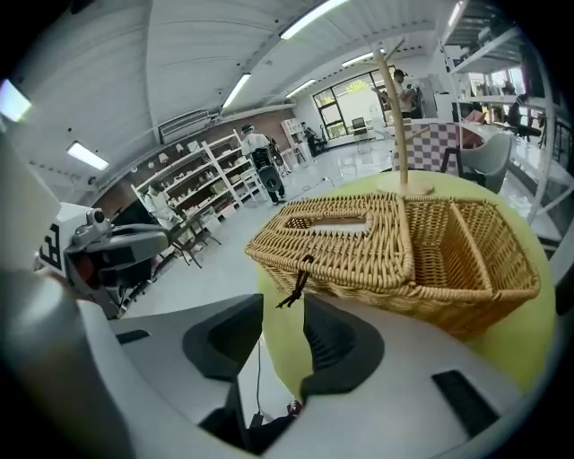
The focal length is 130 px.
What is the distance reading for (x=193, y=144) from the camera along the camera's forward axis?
103.80 inches

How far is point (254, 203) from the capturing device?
130.14 inches

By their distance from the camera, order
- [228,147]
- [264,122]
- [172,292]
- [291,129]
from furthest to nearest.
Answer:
1. [291,129]
2. [264,122]
3. [228,147]
4. [172,292]

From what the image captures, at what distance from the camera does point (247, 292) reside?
1.16 meters

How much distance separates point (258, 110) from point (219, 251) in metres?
4.68

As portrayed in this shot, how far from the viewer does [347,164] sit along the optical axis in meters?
2.86

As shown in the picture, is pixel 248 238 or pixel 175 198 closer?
pixel 248 238

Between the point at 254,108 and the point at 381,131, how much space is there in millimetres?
4586

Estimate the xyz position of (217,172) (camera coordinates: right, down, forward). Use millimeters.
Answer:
(-1854, -1427, 3291)

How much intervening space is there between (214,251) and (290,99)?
6.17m

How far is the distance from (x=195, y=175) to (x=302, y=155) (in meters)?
4.08

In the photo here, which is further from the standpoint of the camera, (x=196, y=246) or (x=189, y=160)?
(x=189, y=160)

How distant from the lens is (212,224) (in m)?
2.96

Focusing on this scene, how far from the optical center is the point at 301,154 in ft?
17.06

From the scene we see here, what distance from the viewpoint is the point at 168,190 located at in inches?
96.23

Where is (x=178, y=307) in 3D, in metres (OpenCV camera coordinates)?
(-1.403, 1.064, 1.315)

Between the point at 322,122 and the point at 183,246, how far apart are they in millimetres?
6168

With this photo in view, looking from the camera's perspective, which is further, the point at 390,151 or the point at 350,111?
the point at 350,111

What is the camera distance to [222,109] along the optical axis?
2.81m

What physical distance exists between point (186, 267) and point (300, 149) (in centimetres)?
549.1

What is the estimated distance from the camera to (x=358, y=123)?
3.89 meters

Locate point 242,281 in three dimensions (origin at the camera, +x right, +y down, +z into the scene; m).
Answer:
(-0.452, 0.589, 1.306)

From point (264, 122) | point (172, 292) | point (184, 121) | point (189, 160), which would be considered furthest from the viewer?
point (264, 122)
